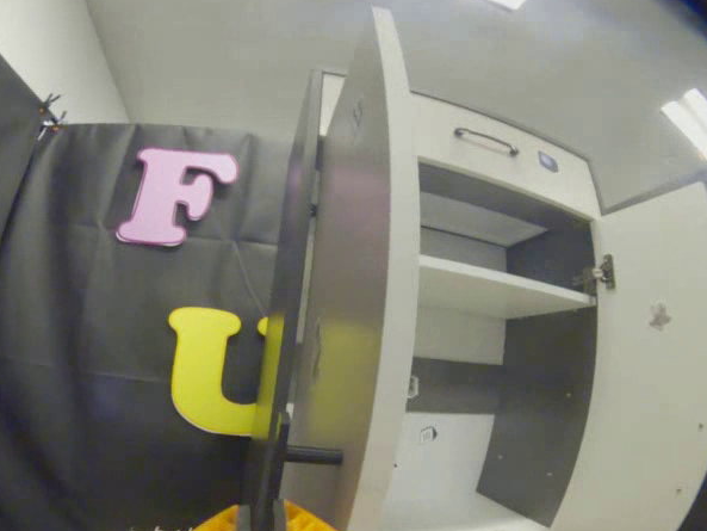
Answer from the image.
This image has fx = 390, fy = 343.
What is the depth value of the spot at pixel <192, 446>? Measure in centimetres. The spot at pixel <192, 446> sits about 56.7 centimetres away.
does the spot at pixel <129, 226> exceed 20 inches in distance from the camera Yes
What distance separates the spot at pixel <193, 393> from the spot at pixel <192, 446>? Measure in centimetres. roughly 12.1 centimetres
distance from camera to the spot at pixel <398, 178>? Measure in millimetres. 161 millimetres, roughly.
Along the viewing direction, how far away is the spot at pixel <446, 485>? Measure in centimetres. Roughly 48.3 centimetres.
